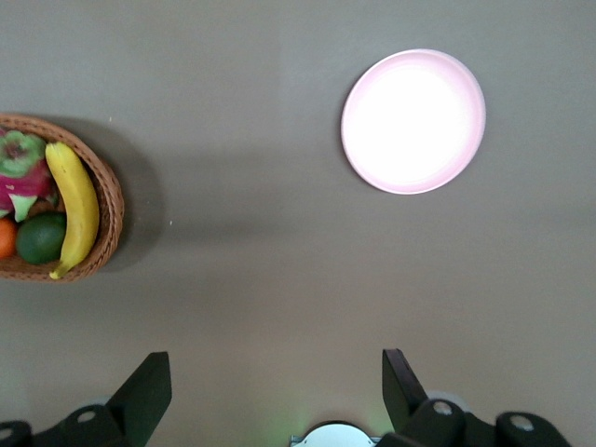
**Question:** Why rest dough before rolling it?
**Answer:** Resting relaxes the gluten, so the dough rolls out more easily without springing back.

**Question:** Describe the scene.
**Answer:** A woven basket holding a banana and other fruit-like items sits at the left edge of a plain grey surface. A pale pink plate lies empty at the upper right. Black gripper parts and a pale rounded object show along the bottom edge.

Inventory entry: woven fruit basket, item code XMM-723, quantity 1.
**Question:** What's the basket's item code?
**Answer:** The basket's item code is XMM-723.

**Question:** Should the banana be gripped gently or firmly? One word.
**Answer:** Gently

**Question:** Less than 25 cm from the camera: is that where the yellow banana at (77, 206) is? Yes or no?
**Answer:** no

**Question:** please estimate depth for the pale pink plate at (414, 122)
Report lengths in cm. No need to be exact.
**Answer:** The depth is 51 cm.

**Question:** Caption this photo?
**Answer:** A basket of fruit and an empty pink plate rest on a grey surface.

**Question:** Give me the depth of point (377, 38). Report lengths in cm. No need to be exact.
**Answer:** Approximately 49 cm.

